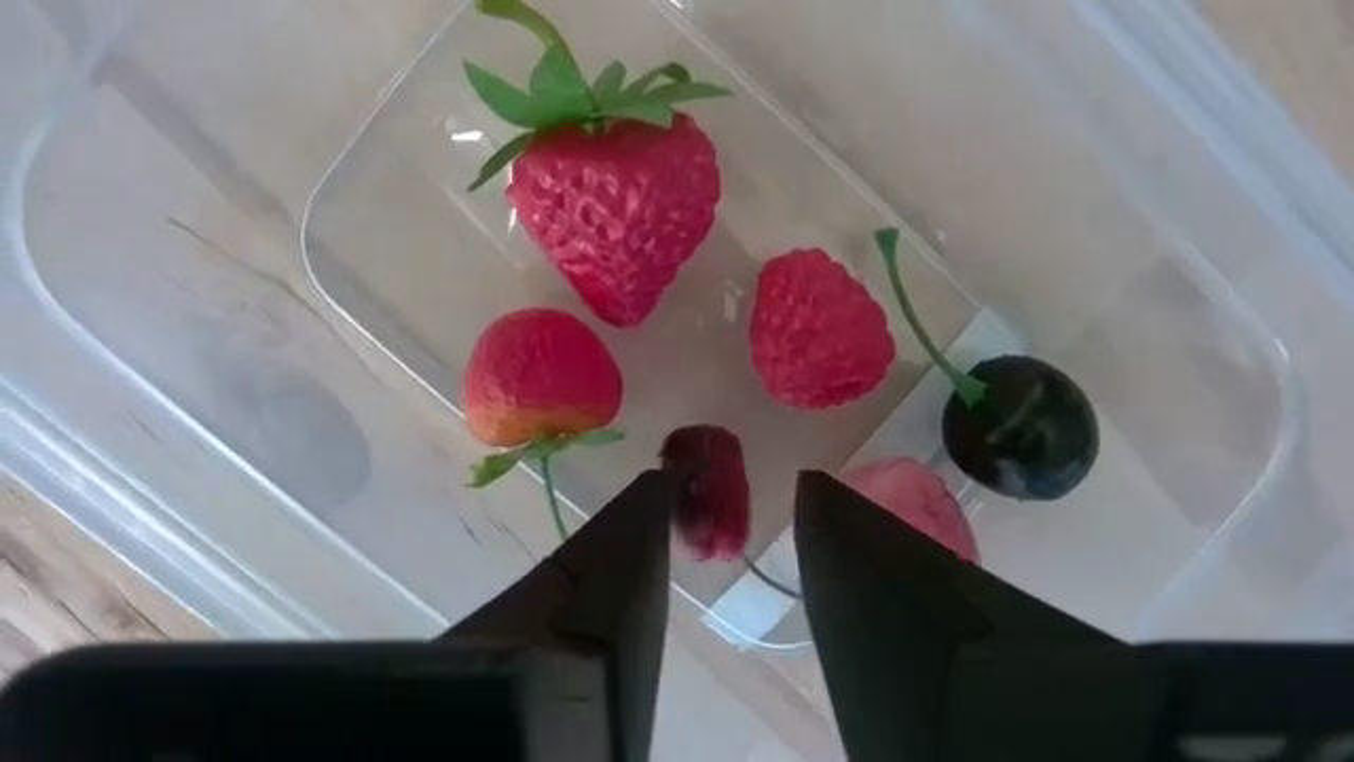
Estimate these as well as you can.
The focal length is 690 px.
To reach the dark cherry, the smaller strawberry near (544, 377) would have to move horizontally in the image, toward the right.
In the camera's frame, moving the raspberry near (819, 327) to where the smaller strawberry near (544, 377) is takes 4.4 centimeters to the left, 0.8 centimeters down and 0.2 centimeters back.
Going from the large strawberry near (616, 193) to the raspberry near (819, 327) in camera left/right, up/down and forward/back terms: 3.2 centimeters to the right, 1.8 centimeters down and 1.4 centimeters forward.
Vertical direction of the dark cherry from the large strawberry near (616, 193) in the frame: down
